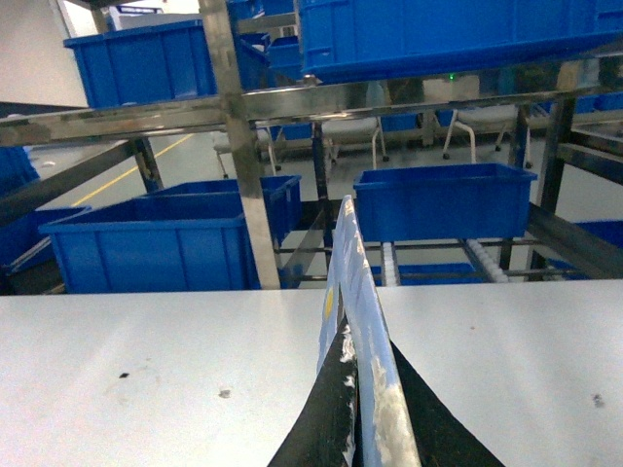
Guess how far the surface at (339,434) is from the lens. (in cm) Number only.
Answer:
6
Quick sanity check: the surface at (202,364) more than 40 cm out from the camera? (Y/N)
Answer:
Y
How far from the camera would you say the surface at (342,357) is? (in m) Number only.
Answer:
0.08
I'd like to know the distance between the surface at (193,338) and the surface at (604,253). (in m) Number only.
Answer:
0.85
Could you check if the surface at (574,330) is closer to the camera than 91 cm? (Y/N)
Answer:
Y
